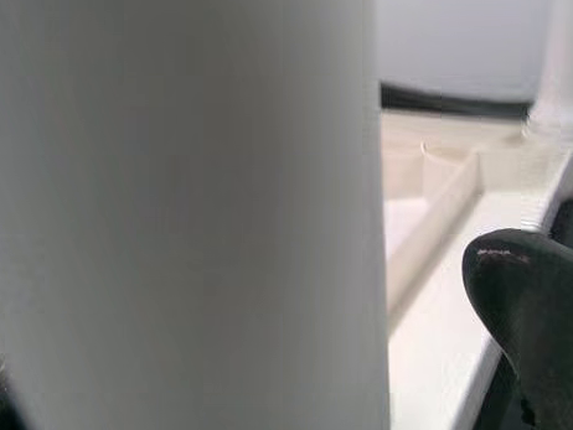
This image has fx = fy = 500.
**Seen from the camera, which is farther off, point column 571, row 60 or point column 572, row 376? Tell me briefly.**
It's point column 571, row 60.

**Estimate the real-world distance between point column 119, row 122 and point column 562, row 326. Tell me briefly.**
approx 0.065 metres

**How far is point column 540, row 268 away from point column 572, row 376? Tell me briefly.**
Somewhere around 0.017 metres.

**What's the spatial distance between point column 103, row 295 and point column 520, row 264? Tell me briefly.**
Best guess: 0.064 metres.

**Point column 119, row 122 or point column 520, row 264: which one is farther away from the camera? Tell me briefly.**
Point column 520, row 264.

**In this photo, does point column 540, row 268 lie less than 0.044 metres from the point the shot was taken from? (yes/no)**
No

